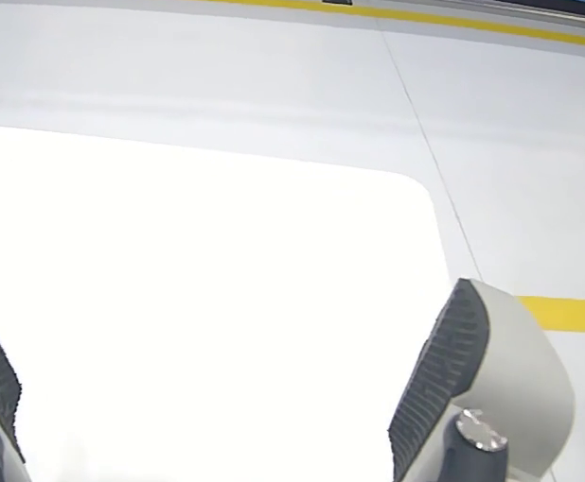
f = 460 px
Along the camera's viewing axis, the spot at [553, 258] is 127 cm out.
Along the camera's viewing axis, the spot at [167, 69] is 155 cm out.
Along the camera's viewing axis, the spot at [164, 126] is 136 cm out.
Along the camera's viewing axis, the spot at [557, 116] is 174 cm out.
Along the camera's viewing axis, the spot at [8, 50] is 149 cm out.
